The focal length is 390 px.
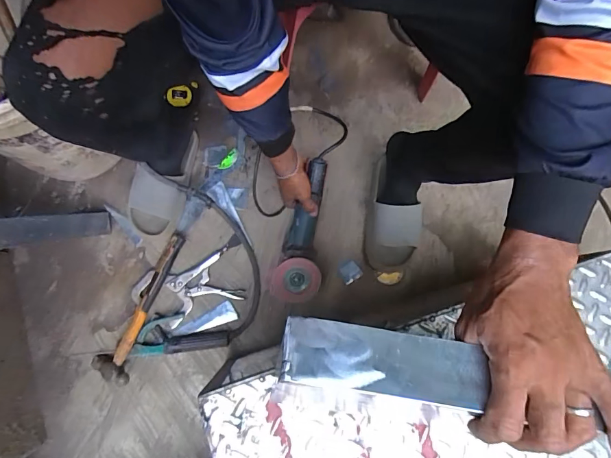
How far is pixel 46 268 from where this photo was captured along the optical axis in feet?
2.800

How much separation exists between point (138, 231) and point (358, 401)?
58.6cm

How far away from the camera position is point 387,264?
848mm

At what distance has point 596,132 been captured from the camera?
0.305m

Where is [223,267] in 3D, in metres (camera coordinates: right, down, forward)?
(-0.184, 0.085, 0.862)

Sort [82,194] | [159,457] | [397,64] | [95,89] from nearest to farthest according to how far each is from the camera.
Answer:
[95,89] → [159,457] → [82,194] → [397,64]

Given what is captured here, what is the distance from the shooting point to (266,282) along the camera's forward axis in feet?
2.831

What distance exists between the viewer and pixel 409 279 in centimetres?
88.6

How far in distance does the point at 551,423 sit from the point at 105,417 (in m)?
0.819

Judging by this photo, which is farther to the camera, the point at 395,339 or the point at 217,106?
the point at 217,106

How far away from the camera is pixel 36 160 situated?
2.378 feet

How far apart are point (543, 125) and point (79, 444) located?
0.950m

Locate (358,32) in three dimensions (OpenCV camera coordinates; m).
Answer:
(0.136, -0.506, 1.002)

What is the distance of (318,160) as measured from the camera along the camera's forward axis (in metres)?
0.782

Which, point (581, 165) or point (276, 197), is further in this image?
point (276, 197)

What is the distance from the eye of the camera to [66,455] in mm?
769

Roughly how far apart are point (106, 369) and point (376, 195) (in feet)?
2.207

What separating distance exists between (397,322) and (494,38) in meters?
0.610

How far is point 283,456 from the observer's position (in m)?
0.516

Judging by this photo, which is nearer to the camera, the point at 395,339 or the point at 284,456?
the point at 395,339

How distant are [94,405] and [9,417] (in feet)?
0.490

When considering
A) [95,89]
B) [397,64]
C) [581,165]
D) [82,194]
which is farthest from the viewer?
[397,64]

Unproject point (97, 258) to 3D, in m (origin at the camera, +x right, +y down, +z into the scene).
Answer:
(-0.466, 0.065, 0.859)
